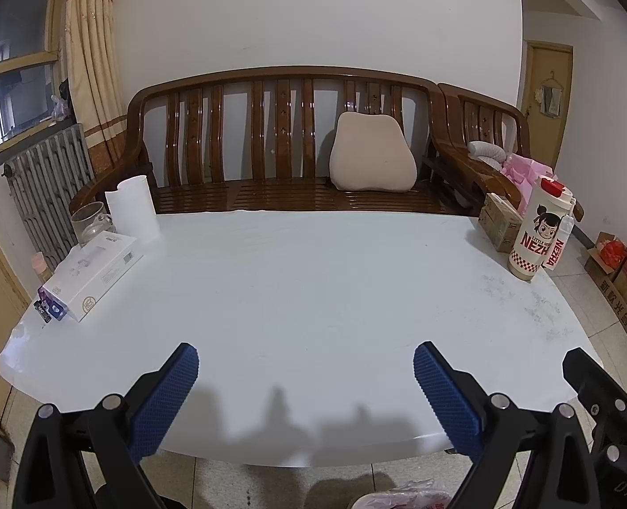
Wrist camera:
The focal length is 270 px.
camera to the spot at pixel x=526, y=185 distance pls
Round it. Along the camera's viewing axis, the spot at pixel x=526, y=185 is 95 cm out.
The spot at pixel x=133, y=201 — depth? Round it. The scene depth at the spot at pixel x=133, y=201 is 42 cm.
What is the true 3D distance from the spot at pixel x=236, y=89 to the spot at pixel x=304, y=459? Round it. Taking depth into account, the spot at pixel x=236, y=89 and the spot at pixel x=304, y=459 are 149 cm apart.
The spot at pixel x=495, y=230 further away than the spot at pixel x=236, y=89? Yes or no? no
